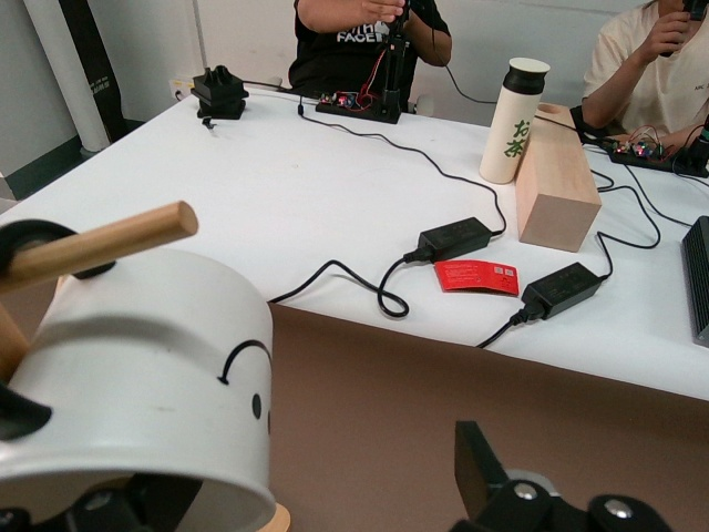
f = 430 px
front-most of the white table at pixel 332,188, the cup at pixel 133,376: the cup
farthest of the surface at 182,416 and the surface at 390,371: the surface at 390,371
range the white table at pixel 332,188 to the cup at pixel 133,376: 65.8 centimetres
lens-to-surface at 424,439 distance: 42.1 centimetres
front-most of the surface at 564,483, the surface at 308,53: the surface at 564,483
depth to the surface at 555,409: 45.6 centimetres
